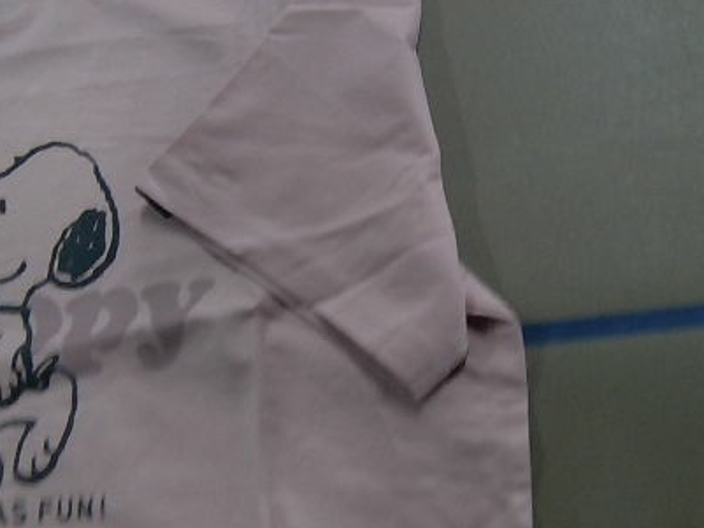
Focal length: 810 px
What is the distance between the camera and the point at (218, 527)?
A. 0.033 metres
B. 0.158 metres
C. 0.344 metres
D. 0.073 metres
C
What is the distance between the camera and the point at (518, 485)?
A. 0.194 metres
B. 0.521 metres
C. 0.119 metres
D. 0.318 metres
D
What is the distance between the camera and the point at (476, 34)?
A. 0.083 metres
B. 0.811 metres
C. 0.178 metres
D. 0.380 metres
D
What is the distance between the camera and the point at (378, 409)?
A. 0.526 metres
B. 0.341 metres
B
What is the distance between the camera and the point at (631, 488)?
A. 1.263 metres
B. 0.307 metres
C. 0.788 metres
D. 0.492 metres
B
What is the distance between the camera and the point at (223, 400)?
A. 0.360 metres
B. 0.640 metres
A
